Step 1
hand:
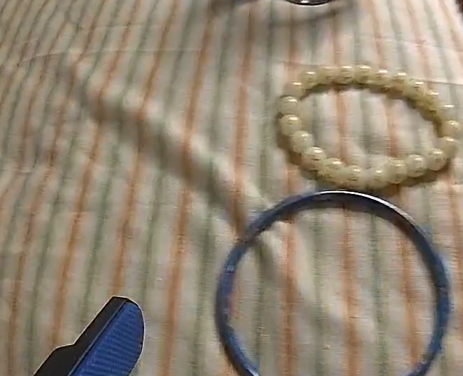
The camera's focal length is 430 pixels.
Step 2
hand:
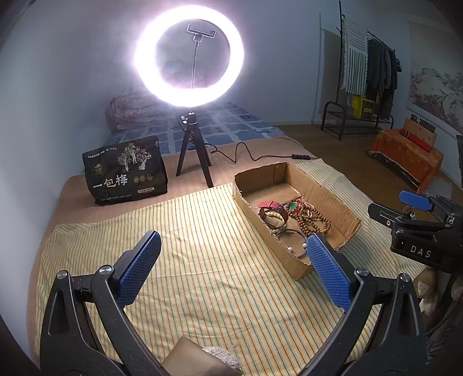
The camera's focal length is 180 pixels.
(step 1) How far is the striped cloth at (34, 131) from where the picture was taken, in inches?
~6 in
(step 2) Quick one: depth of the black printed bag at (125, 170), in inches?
~16 in
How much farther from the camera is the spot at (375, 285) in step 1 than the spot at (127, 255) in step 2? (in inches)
2 in
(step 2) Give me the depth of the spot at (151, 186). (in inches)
~17 in
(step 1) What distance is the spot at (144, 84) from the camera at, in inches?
~7 in
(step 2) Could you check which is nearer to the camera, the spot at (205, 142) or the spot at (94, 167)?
the spot at (94, 167)
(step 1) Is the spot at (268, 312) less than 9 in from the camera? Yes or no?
yes
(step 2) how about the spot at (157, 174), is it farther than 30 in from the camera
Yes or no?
no
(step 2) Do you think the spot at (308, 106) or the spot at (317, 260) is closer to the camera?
the spot at (317, 260)
